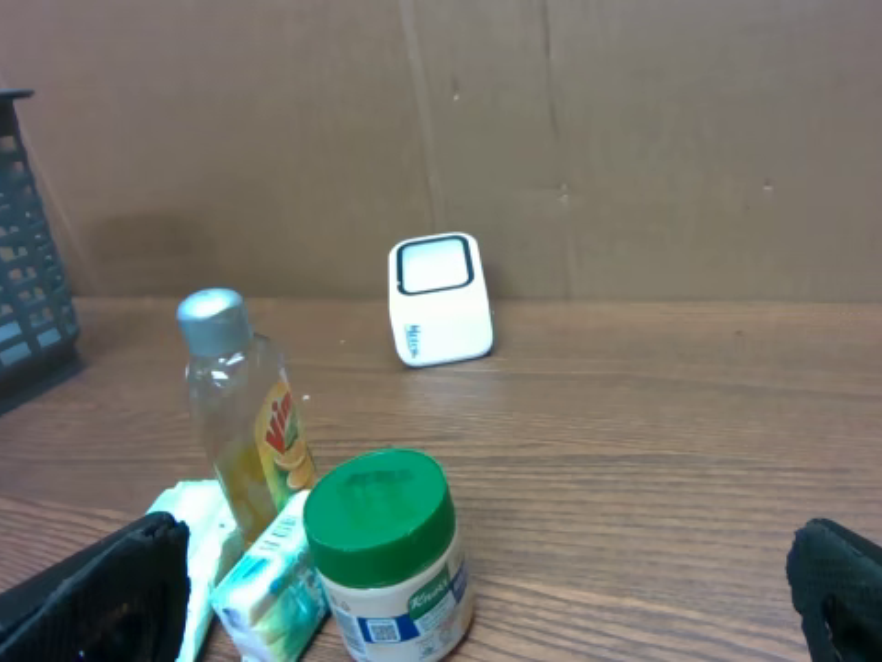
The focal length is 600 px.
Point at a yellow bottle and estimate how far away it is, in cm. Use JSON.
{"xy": [245, 416], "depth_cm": 30.8}
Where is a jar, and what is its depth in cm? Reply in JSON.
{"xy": [379, 512], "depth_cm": 26.1}
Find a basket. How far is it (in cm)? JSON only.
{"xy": [0, 319], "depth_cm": 55.3}
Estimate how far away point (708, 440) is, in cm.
40.9
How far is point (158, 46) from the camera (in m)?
0.68
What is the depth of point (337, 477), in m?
0.29
